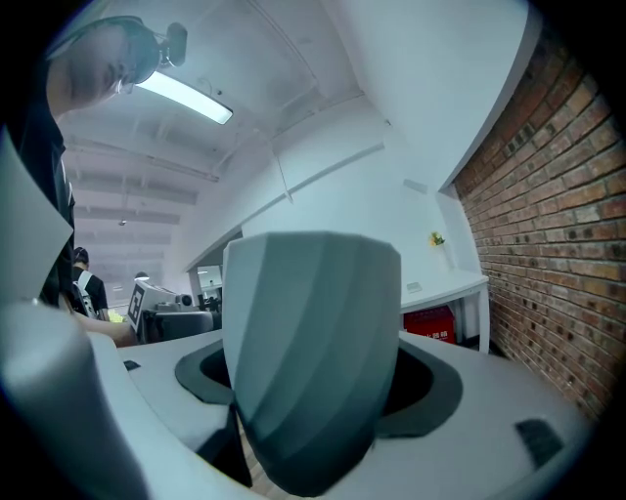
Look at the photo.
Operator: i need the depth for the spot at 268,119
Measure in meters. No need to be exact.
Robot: Approximately 1.63 meters.
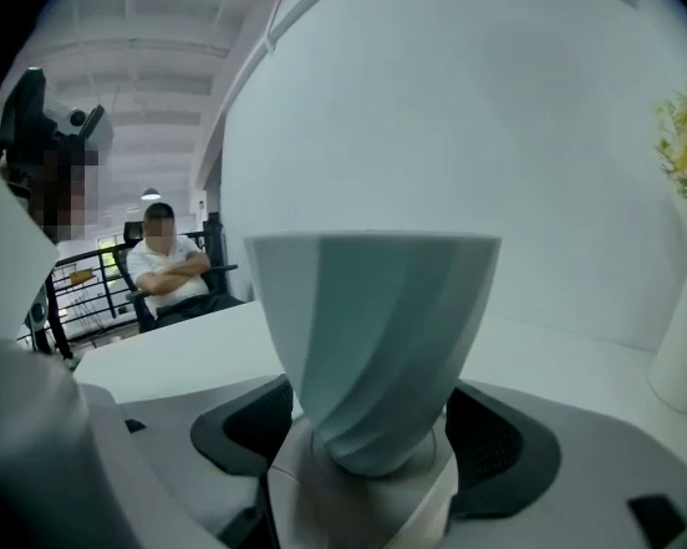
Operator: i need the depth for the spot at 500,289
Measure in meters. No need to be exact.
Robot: Approximately 0.26 meters.
